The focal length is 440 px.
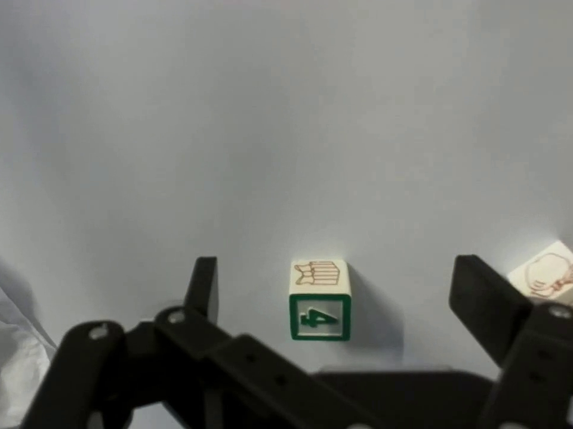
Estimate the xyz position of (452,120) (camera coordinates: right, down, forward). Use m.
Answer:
(0.072, -0.041, 0.197)

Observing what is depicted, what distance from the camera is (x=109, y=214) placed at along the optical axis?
231 mm

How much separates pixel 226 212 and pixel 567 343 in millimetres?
159

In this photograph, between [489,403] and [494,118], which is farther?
[494,118]

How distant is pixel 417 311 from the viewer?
24.6 cm

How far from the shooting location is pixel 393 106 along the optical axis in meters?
0.196

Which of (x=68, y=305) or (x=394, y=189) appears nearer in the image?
(x=394, y=189)

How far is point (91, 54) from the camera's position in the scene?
19.3cm

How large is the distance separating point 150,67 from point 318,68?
0.248ft

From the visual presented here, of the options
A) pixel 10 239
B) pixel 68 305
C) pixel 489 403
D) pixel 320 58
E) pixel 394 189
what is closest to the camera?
pixel 489 403

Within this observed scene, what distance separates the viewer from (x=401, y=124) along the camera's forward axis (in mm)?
199

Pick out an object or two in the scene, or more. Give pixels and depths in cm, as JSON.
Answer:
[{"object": "desk", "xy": [335, 131], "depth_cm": 20.3}]

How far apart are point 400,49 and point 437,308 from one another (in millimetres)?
138

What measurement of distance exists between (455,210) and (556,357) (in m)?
0.128

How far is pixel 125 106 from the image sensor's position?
204 mm

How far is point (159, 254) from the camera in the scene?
0.240m

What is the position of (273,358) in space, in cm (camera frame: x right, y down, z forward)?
(-0.3, 3.0, 9.1)

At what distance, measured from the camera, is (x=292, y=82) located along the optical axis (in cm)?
19.4
